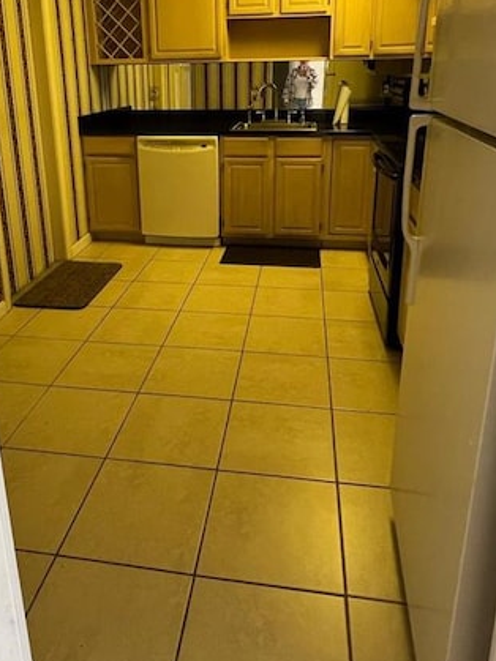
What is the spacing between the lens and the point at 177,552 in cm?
178

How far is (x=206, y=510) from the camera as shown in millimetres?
1922

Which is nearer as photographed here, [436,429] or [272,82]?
[436,429]

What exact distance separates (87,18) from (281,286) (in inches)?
102

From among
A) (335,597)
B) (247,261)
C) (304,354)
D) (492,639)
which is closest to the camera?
(492,639)

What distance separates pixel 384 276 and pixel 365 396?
0.71m

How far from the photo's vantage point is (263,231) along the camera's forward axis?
419 cm

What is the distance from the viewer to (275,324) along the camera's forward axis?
3.11m

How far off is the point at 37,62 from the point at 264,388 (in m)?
2.56

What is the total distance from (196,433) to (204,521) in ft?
1.44

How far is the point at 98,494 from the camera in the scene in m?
1.96

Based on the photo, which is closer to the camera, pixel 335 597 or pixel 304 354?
pixel 335 597

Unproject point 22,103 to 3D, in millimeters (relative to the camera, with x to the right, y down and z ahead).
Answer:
(-1436, -1451, 3201)

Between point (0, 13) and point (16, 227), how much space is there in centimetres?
130

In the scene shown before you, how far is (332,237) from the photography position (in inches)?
163

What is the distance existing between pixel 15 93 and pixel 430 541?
3.16 meters

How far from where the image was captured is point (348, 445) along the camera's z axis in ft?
7.31

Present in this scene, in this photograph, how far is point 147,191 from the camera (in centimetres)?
408

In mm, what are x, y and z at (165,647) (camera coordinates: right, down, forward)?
(-215, 753, 1537)

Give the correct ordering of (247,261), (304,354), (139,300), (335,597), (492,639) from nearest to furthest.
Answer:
(492,639) → (335,597) → (304,354) → (139,300) → (247,261)

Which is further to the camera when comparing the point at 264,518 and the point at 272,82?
the point at 272,82

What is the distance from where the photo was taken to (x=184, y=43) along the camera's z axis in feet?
12.6

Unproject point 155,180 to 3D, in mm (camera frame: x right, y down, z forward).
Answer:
(-708, -1161, 4016)
